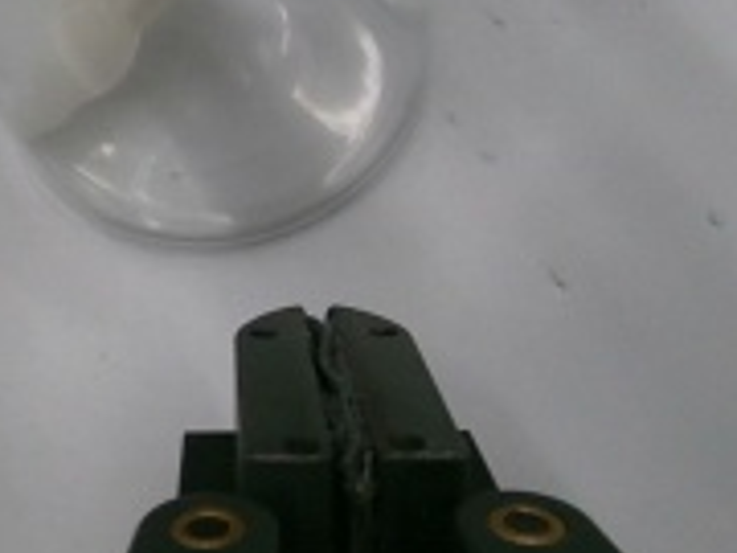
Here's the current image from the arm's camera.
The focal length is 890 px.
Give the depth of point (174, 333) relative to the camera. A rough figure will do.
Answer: 15 cm
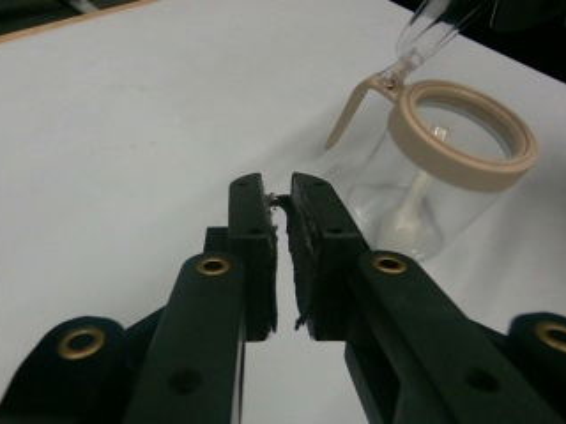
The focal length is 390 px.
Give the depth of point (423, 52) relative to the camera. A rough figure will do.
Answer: 21 cm
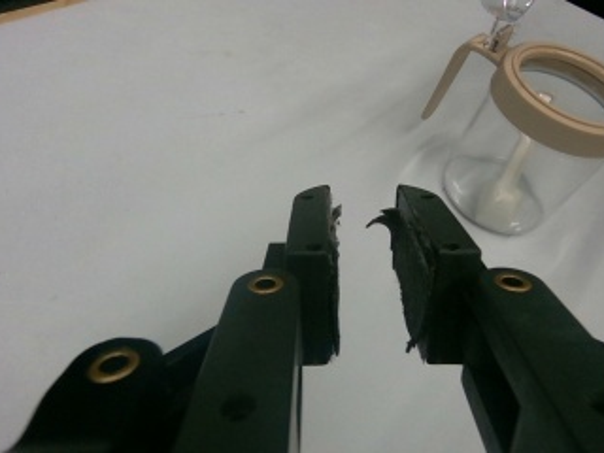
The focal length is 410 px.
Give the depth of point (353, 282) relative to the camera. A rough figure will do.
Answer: 23 cm
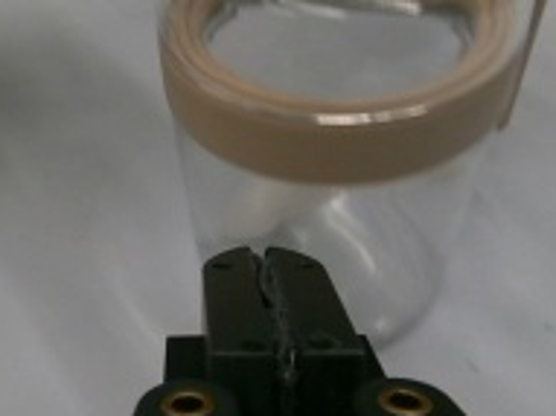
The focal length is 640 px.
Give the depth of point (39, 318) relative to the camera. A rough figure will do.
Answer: 19 cm
